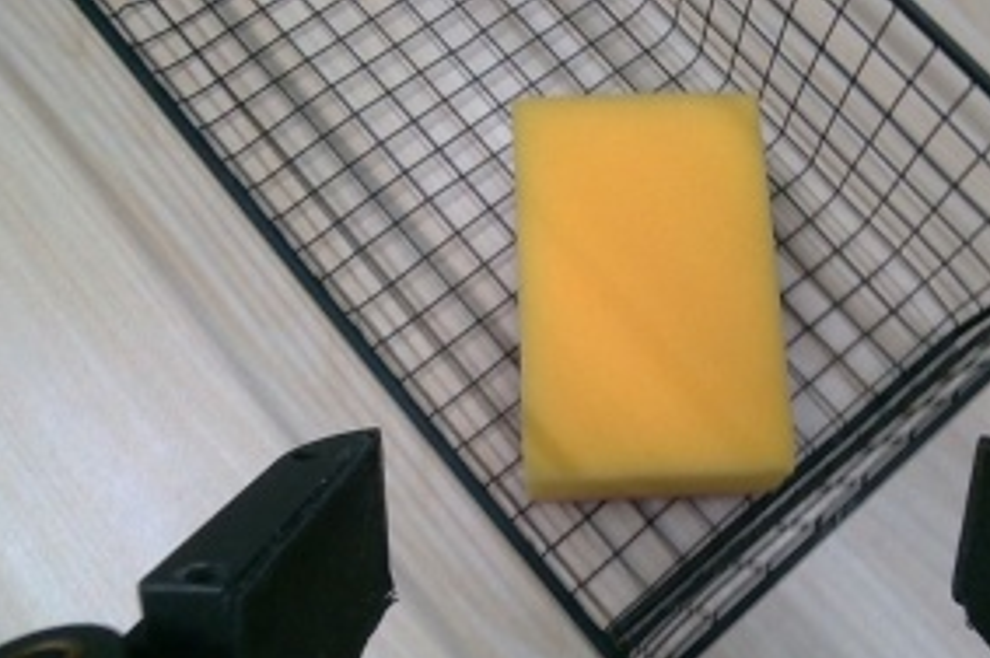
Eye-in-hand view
[INFO] distance from camera to the yellow sponge at x=652, y=292: 20.0 centimeters
[INFO] required jaw opening for the yellow sponge at x=652, y=292: 6.8 centimeters
[INFO] the yellow sponge at x=652, y=292 length: 11.2 centimeters
